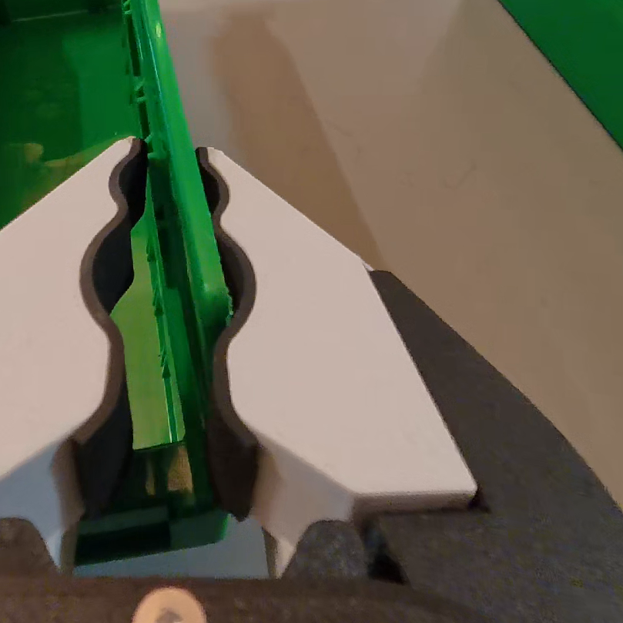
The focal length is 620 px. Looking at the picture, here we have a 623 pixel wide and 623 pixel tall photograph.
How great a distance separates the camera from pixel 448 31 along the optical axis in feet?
1.036

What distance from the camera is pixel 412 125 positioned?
0.275 m

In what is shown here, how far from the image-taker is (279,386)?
7.9cm

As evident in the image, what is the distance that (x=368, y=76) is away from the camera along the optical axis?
0.957ft

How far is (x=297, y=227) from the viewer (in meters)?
0.104

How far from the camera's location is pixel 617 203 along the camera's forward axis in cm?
25.9

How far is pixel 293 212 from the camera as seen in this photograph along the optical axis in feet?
0.354
